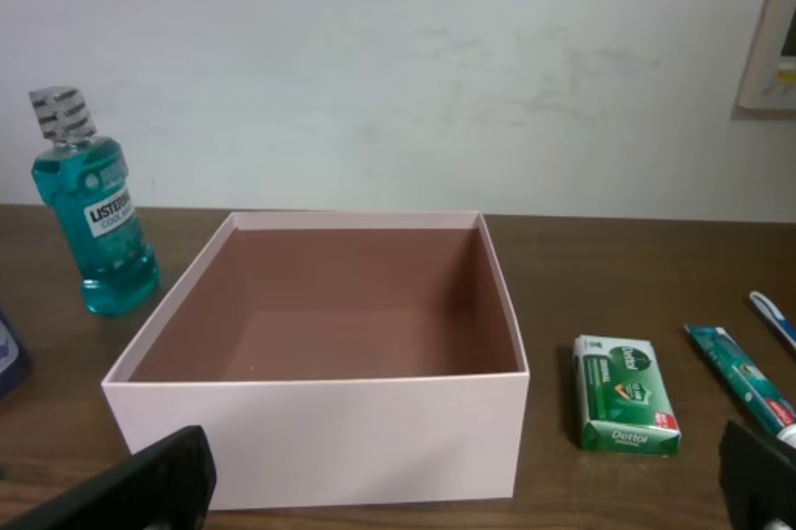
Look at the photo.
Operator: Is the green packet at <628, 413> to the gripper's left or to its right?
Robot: right
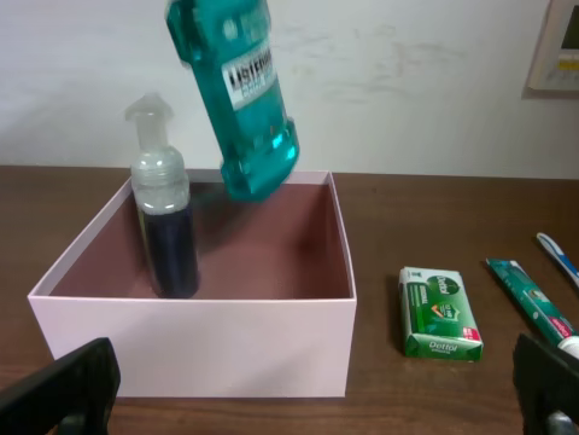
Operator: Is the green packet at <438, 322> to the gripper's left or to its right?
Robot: right
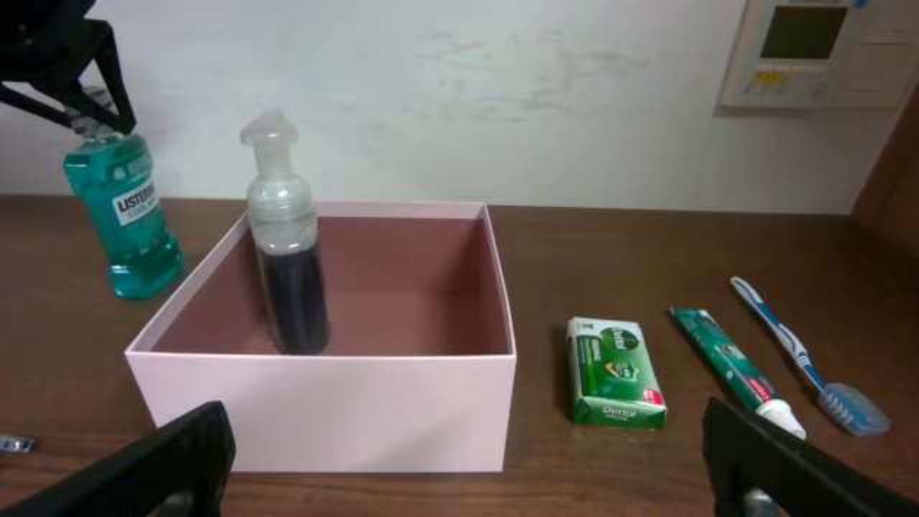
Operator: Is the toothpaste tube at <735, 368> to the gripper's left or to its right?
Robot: right
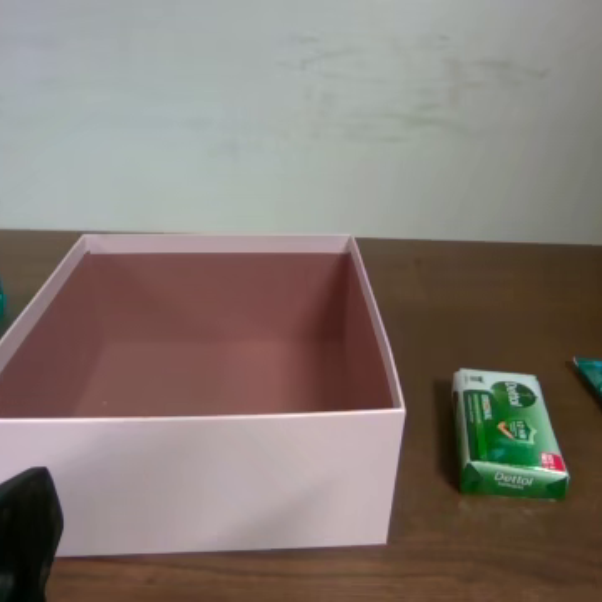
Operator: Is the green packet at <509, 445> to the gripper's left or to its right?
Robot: right
